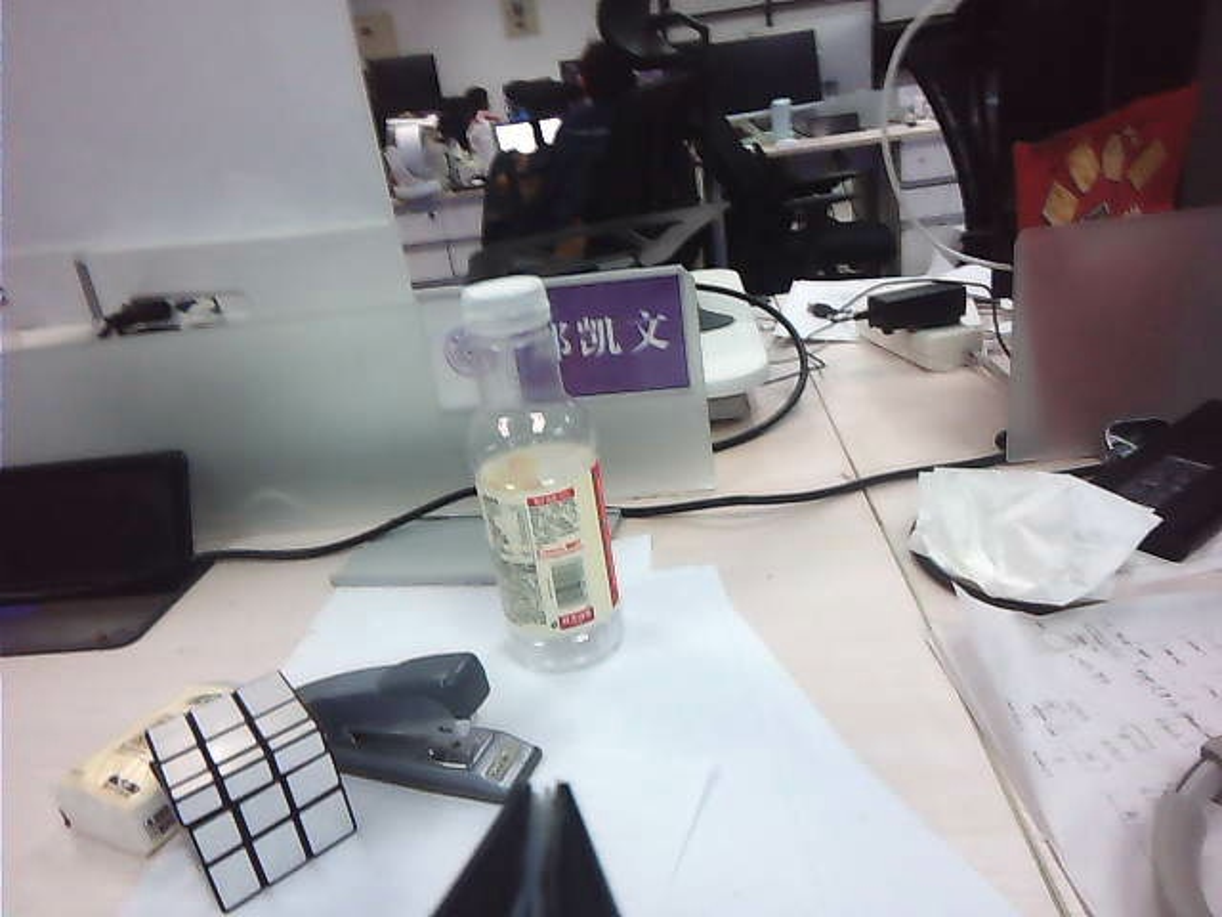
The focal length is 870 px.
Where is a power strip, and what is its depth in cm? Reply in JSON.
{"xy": [936, 348], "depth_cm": 81.2}
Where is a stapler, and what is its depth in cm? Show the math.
Pixel: (392, 721)
Endpoints: (407, 662), (432, 789)
Size in the image = sqrt((432 - 407)^2 + (789 - 662)^2) = 129 px
Physical size ≈ 5.7 cm
Distance from the camera = focal length * physical size / size in the image = 870 * 5.7 / 129 = 38.4 cm
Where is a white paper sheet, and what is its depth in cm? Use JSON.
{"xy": [1096, 702], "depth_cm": 38.1}
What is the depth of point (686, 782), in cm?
37.1
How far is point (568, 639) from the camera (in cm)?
44.8
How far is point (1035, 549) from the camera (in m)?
0.458
